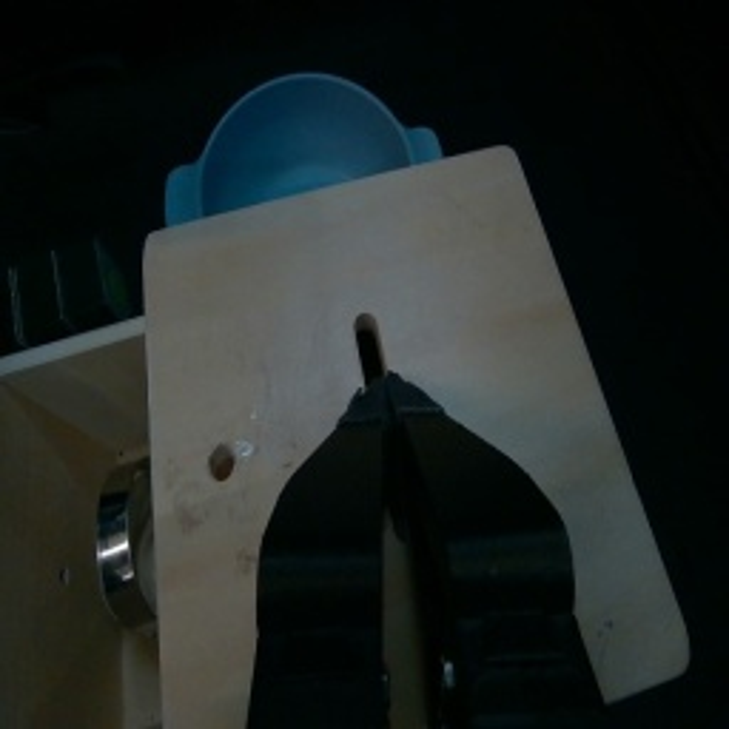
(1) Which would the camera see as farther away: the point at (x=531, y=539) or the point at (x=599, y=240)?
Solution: point at (x=599, y=240)
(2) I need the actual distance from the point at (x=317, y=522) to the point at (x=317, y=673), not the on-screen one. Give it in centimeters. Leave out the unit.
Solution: 1.8
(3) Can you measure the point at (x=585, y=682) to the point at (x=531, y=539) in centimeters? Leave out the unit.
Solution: 1.6
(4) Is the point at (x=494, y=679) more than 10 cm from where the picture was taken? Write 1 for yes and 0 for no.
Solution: 0
